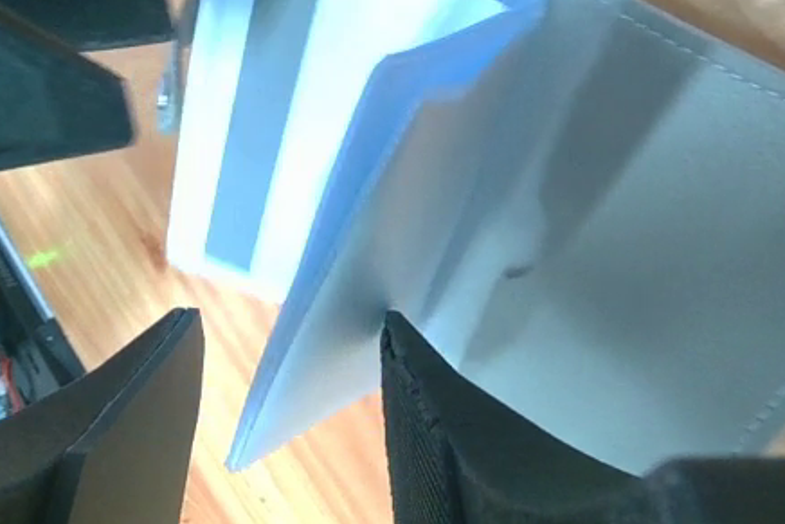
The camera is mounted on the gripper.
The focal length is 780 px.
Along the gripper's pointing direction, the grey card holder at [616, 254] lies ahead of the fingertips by 1.4 cm.
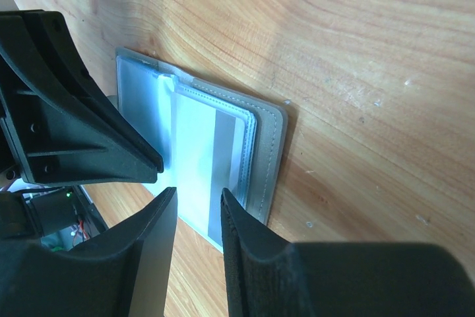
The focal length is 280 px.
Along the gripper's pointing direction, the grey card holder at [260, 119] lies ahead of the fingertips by 1.5 cm.
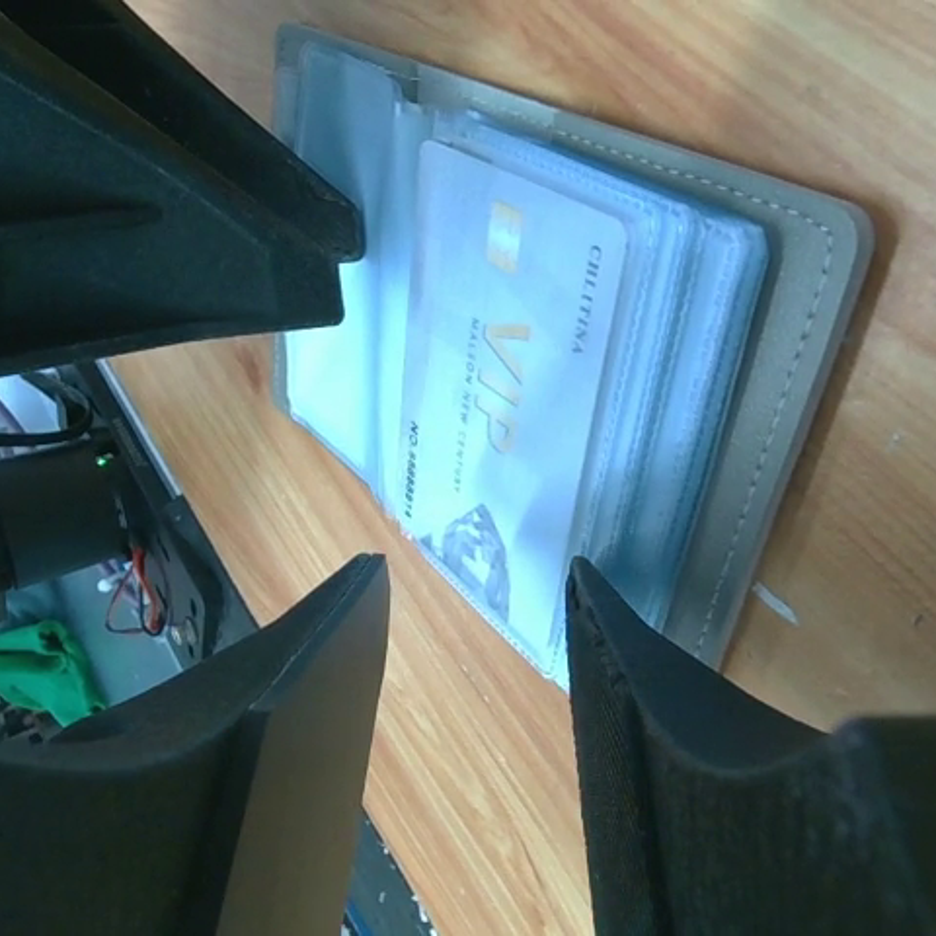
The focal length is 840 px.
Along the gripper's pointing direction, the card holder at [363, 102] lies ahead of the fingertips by 9.2 cm.
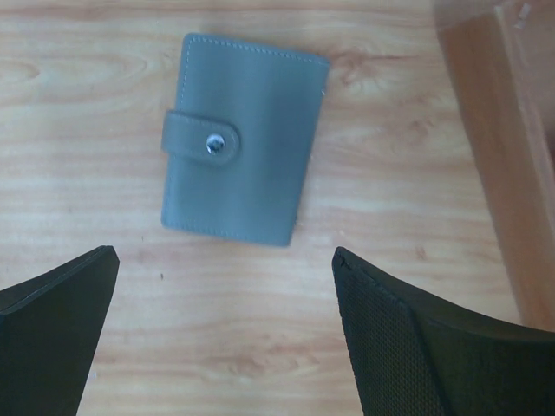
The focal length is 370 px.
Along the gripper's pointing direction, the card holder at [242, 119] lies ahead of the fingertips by 8.0 cm.
